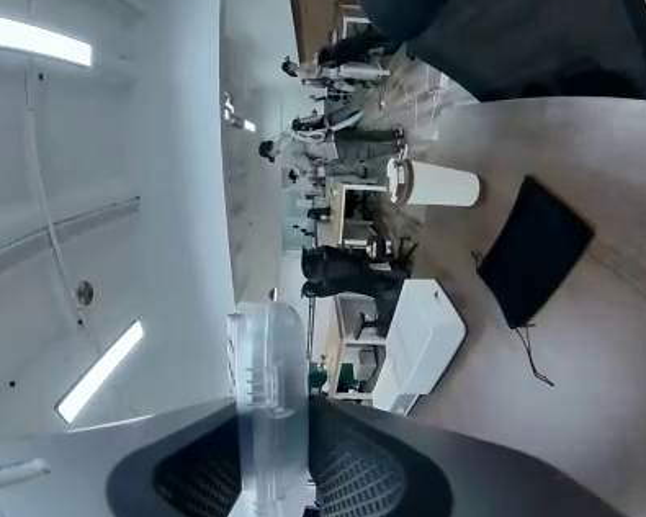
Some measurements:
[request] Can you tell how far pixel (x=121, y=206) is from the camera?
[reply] Roughly 99.3 inches.
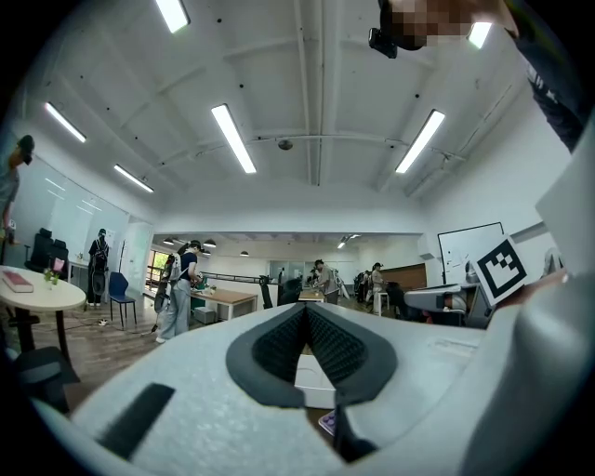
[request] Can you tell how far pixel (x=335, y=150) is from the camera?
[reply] Roughly 100.2 inches.
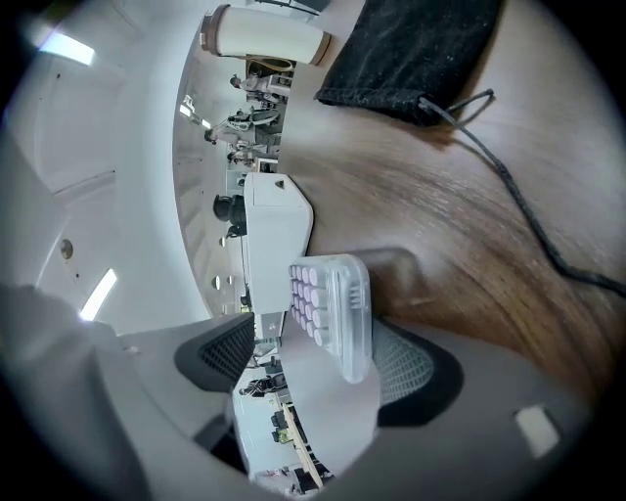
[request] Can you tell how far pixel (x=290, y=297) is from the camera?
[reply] Roughly 11.4 inches.
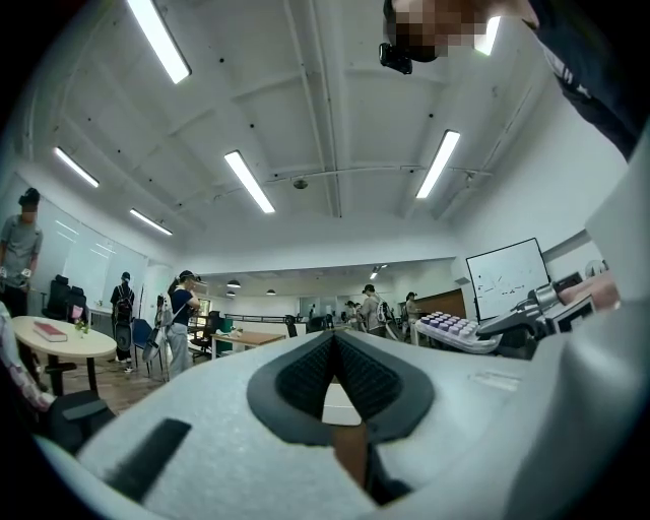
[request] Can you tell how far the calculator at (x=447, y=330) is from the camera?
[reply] Roughly 8.5 inches.
